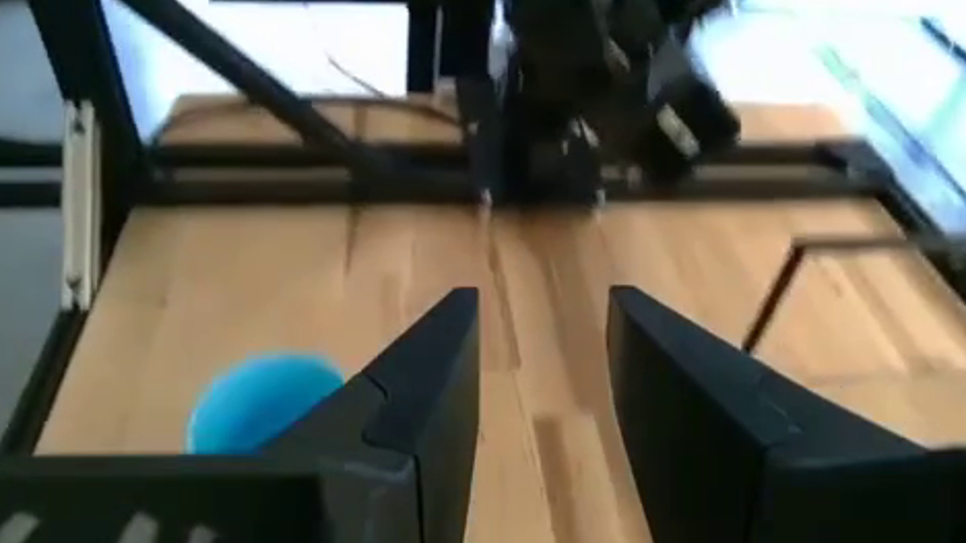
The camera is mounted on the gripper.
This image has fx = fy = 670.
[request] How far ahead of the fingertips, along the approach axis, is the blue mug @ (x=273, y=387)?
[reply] It's 22.1 cm.
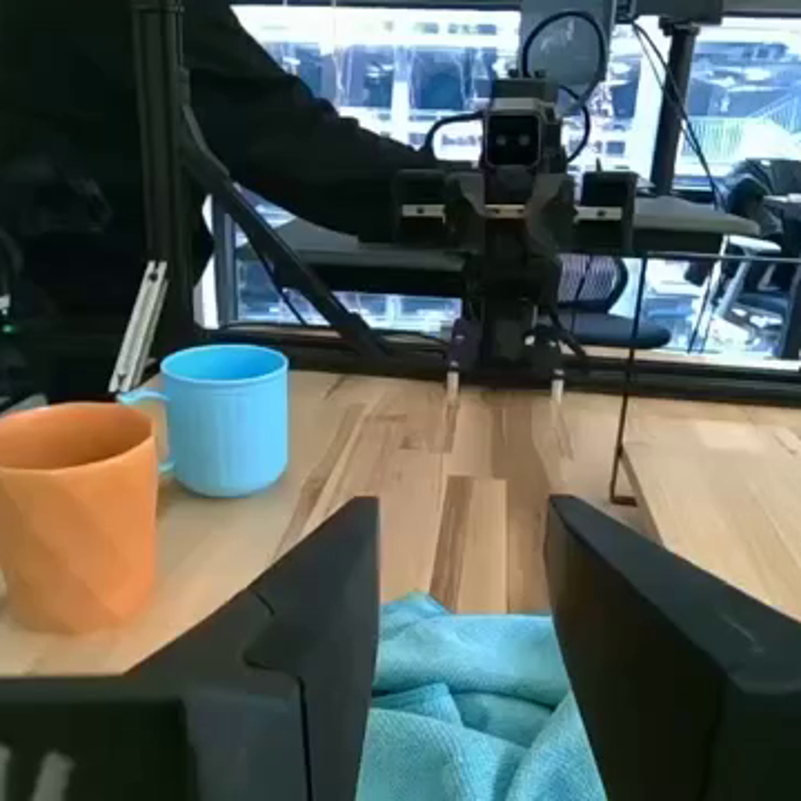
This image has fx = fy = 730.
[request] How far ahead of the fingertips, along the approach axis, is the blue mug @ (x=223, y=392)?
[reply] It's 34.5 cm.
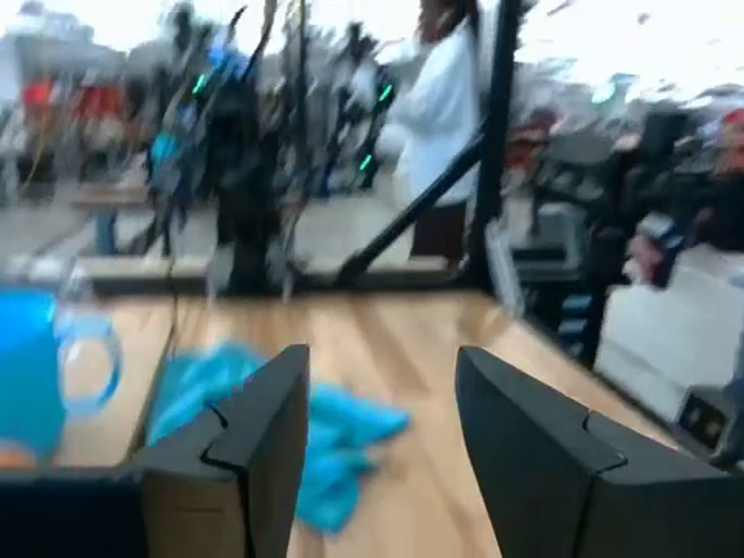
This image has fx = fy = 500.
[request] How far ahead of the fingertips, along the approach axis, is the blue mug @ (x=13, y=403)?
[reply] It's 14.8 cm.
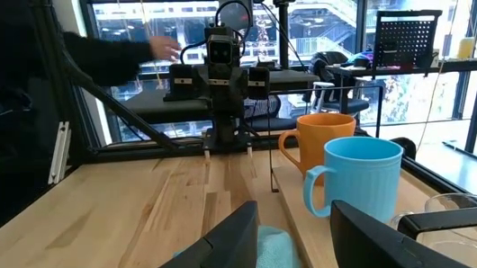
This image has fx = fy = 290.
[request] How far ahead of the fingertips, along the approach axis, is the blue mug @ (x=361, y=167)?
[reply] It's 17.9 cm.
